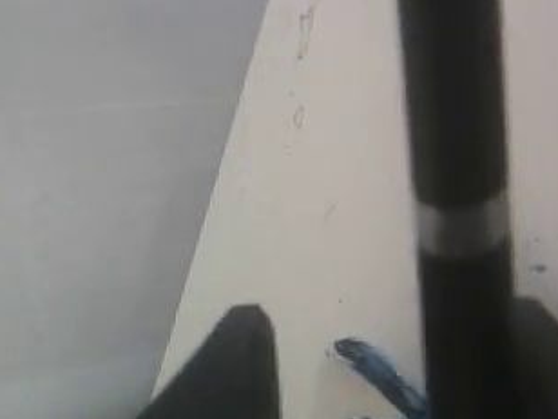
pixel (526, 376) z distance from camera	9.6 cm
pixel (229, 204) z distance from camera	35.0 cm
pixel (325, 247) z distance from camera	25.6 cm
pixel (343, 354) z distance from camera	24.8 cm
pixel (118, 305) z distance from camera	63.6 cm
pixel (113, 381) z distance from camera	75.7 cm
